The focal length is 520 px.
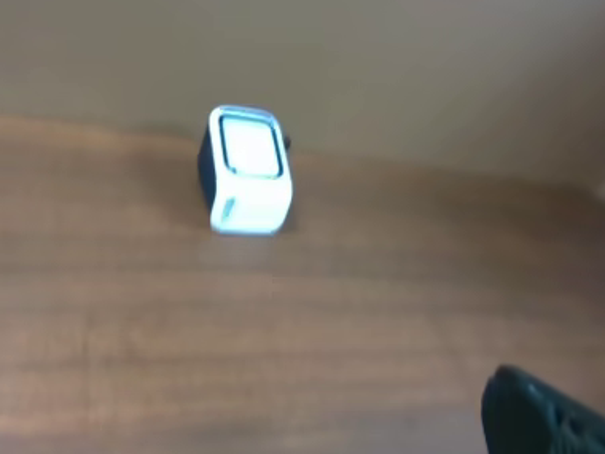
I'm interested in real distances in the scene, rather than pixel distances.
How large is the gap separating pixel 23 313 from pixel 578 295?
0.695 m

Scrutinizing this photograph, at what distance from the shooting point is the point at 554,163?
0.980 meters

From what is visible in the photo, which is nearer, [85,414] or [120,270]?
[85,414]

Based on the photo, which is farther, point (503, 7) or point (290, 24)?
point (503, 7)

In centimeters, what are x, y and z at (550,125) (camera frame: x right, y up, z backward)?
(39.3, 16.5, -89.7)

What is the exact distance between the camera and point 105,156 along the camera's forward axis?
57.0cm

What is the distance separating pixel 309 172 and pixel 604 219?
57.7cm

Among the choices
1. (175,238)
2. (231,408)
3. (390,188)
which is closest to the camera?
(231,408)

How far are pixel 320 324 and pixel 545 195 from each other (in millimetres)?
606

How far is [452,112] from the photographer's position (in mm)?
801

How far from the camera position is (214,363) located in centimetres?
44.0

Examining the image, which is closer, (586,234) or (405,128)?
(405,128)

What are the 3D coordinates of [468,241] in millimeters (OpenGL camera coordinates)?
(222, -19, -747)

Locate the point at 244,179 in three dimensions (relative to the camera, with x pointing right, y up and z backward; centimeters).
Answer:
(-6.2, 5.0, -53.6)

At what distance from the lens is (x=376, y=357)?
0.523 metres

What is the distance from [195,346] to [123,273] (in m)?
0.098

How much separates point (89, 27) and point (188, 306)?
0.312 m

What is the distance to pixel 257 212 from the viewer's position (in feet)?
1.816

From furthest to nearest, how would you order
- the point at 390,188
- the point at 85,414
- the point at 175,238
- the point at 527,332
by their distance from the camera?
the point at 390,188 > the point at 527,332 > the point at 175,238 > the point at 85,414

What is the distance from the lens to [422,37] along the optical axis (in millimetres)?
680

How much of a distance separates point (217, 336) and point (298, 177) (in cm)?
29.6

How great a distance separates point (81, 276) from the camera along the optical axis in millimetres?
443

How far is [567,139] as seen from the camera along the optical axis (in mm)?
941
